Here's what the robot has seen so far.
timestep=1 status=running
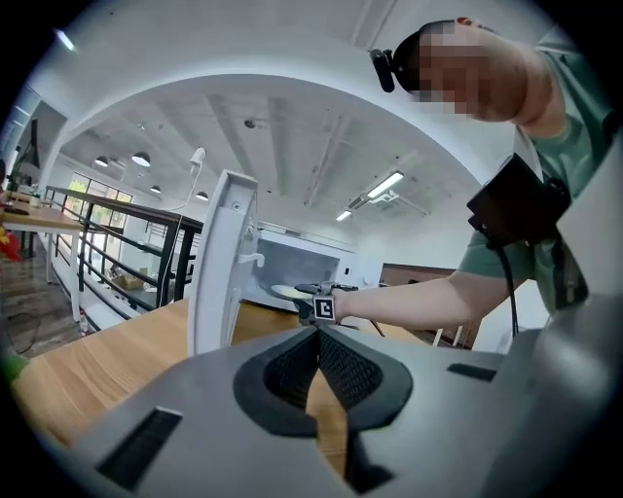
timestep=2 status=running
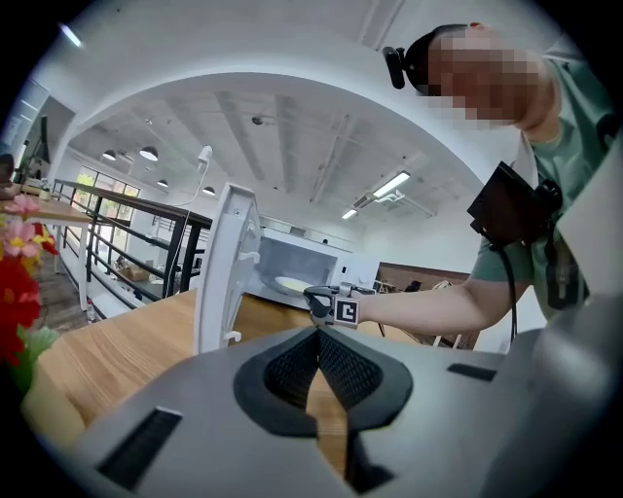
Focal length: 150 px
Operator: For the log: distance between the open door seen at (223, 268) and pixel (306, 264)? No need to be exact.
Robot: 38 centimetres
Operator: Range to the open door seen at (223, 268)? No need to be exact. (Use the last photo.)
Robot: 14 centimetres
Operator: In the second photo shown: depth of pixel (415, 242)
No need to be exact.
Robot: 360 centimetres
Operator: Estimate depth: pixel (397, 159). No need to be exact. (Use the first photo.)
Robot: 246 centimetres
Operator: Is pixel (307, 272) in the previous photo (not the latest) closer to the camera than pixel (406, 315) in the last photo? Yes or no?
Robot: no
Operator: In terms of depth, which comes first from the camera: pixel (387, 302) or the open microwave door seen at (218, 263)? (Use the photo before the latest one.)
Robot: the open microwave door seen at (218, 263)
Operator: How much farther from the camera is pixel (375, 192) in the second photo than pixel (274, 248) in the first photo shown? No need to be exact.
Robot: 276 centimetres
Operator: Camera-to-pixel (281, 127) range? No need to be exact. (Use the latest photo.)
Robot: 262 centimetres
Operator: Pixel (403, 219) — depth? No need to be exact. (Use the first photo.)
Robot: 407 centimetres
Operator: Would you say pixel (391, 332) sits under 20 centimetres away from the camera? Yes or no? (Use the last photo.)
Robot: no
